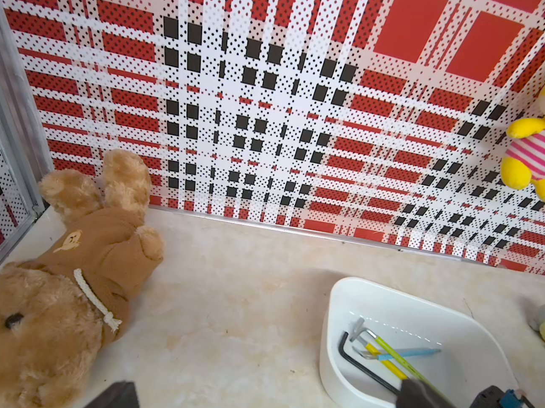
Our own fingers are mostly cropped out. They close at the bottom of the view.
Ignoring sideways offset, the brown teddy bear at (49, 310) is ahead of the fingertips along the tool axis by 6 in.
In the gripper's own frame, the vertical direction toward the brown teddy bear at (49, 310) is down.
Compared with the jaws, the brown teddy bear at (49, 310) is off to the left.
